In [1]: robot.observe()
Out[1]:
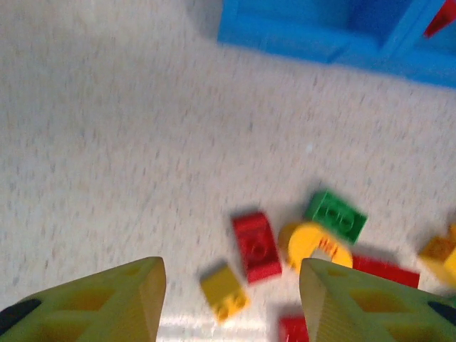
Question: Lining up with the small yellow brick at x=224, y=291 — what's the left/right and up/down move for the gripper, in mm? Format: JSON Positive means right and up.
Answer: {"right_mm": -6, "up_mm": -124}

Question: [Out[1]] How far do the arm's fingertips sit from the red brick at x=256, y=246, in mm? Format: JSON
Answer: {"estimate_mm": 157}

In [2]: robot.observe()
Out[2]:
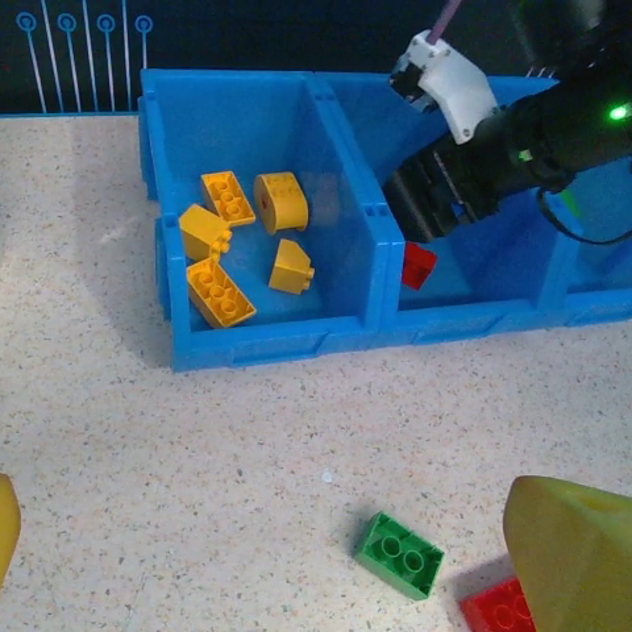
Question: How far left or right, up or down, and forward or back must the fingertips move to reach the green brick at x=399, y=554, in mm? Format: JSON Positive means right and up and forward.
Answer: {"right_mm": 92, "up_mm": -215, "forward_mm": 157}

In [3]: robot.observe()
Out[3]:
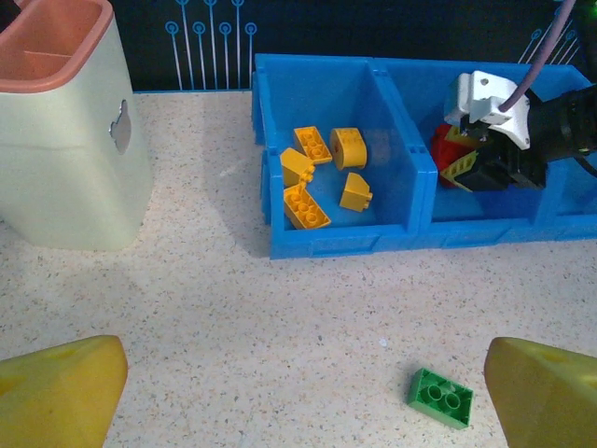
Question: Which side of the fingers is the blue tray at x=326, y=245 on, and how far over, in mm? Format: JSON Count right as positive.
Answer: {"right_mm": 22}

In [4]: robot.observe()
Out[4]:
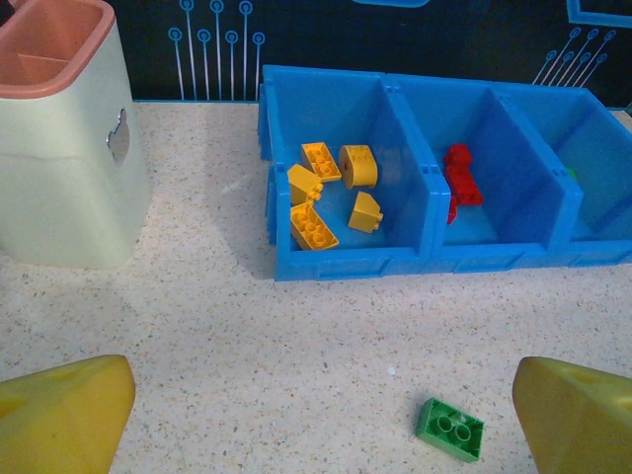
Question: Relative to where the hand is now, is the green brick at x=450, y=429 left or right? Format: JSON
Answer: {"estimate": "right"}

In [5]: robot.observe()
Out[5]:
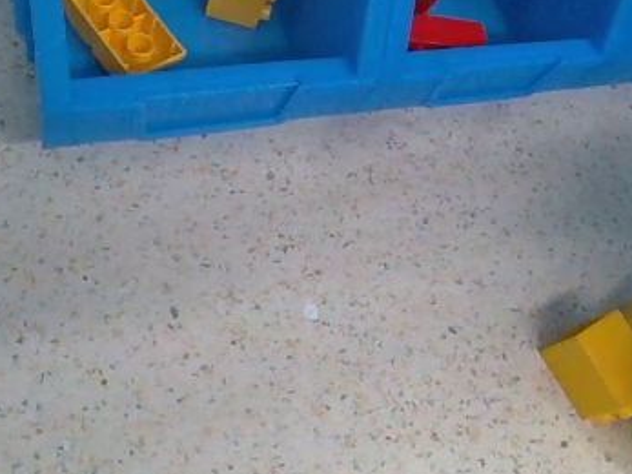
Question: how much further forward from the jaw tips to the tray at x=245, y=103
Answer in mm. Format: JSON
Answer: {"estimate_mm": 230}

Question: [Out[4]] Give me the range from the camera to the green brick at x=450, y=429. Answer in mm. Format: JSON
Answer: {"estimate_mm": 321}

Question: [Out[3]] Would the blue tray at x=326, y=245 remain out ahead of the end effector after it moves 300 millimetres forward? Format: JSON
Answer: {"estimate": false}

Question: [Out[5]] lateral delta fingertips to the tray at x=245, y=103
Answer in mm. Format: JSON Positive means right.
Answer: {"right_mm": -30}

